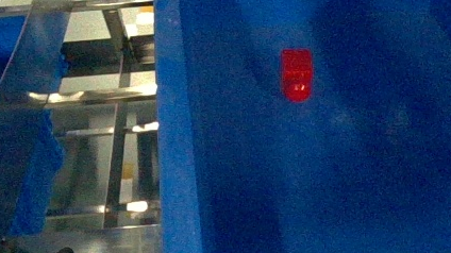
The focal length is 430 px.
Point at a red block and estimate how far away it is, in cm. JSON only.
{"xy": [296, 76], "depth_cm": 45.3}
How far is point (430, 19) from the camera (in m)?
0.544
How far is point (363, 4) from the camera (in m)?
0.544
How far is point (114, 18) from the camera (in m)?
1.052
